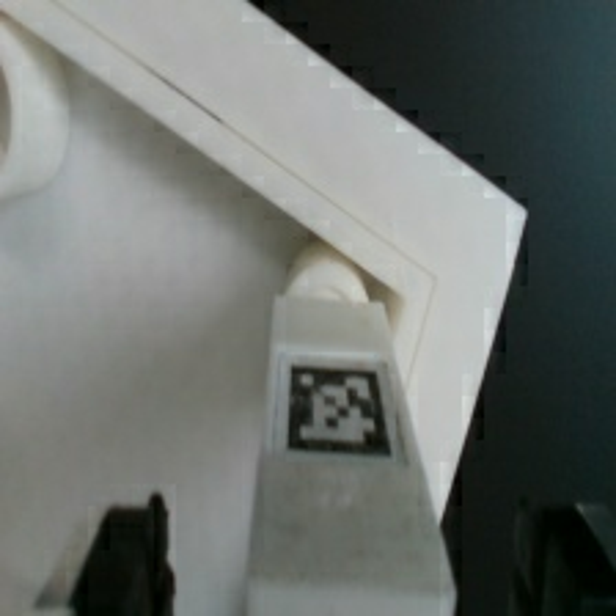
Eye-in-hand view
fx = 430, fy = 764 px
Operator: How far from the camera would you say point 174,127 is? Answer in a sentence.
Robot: The estimated depth of point 174,127 from the camera is 12.7 cm.
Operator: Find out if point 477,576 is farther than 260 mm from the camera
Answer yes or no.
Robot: No.
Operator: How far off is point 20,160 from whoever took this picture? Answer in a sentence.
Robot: The estimated depth of point 20,160 from the camera is 13.5 cm.
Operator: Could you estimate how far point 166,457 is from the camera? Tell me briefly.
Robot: The range from the camera to point 166,457 is 17.0 cm.
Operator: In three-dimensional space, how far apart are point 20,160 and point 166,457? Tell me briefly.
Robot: The distance of point 20,160 from point 166,457 is about 7.6 cm.
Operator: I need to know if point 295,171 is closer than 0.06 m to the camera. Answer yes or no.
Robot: No.
